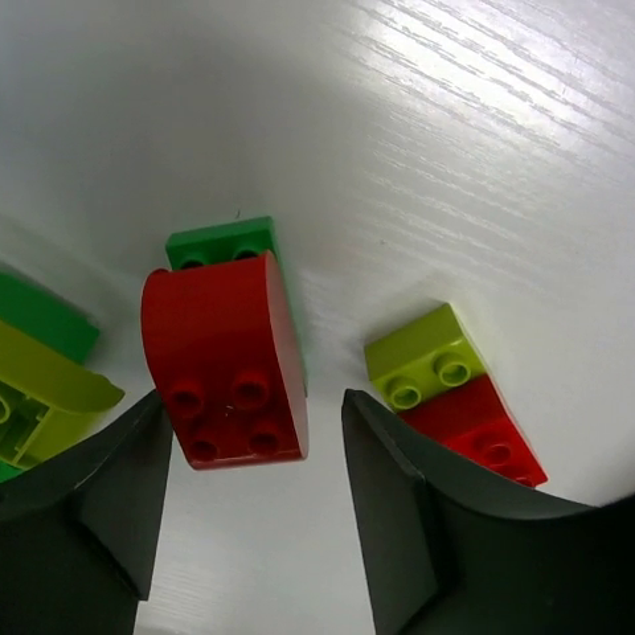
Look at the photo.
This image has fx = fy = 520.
Question: If this picture were projected onto a translucent screen, which side would the red lego at (220, 340) be on for someone watching from behind it: right or left?
Answer: right

Question: If someone at the camera is told to take the leftmost of the two, which do they pick, the red lego at (220, 340) or the small green brick at (422, 360)?
Answer: the red lego

